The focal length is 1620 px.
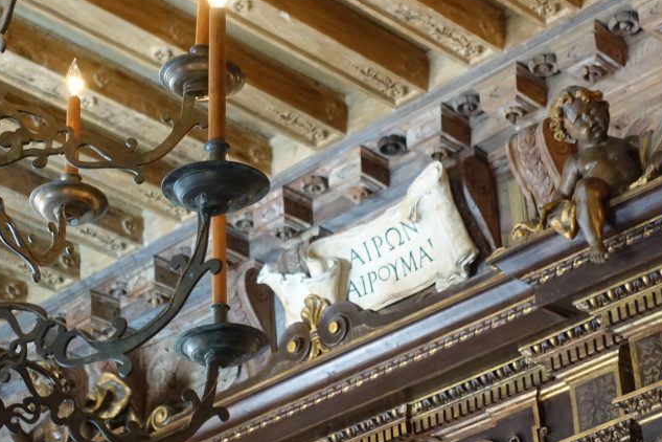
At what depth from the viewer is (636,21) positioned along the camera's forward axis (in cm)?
518

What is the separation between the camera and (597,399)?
473 centimetres

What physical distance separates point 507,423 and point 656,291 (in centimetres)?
77

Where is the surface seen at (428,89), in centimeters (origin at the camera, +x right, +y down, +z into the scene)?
(33, -45, 556)

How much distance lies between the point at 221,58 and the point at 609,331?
200 centimetres

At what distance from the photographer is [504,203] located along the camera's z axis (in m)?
5.48

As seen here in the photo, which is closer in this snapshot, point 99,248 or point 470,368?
point 470,368

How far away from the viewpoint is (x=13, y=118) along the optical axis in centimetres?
345

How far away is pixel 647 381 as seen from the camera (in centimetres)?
458

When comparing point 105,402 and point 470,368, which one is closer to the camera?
point 470,368

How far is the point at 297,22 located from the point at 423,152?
2.24 ft

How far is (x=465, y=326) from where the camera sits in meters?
5.13

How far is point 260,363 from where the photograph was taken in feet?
19.3

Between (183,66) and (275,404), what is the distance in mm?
2404

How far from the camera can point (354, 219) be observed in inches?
232

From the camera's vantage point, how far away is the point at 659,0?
5.07 m

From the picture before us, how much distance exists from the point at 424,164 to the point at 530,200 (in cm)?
55

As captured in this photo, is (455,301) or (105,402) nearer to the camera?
(455,301)

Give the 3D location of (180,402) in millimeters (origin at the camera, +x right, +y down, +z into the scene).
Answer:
(-572, 689, 6154)

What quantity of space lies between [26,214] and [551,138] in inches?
87.3

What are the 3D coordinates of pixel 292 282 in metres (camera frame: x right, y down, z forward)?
(-0.14, 0.22, 5.87)
